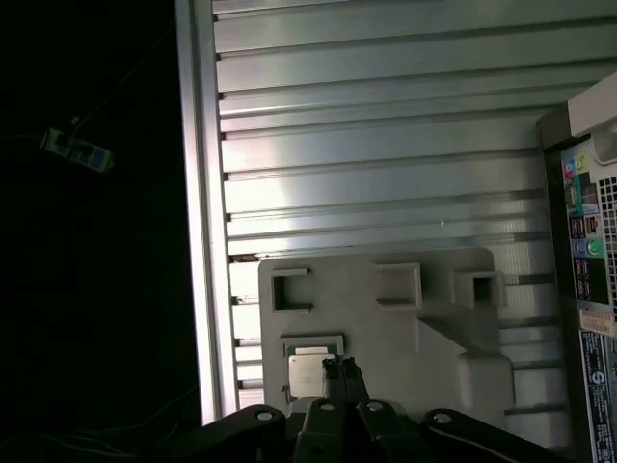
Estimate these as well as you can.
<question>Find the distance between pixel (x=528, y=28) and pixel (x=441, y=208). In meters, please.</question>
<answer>Roughly 0.191 m.</answer>
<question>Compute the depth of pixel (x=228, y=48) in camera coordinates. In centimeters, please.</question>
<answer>37.4 cm or so.</answer>
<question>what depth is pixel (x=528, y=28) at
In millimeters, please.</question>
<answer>It's 358 mm away.</answer>
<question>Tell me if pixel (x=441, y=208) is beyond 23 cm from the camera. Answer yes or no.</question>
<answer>yes</answer>
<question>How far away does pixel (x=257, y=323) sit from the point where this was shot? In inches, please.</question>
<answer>The depth is 14.3 in.</answer>
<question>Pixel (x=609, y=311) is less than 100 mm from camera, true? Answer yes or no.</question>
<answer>no</answer>
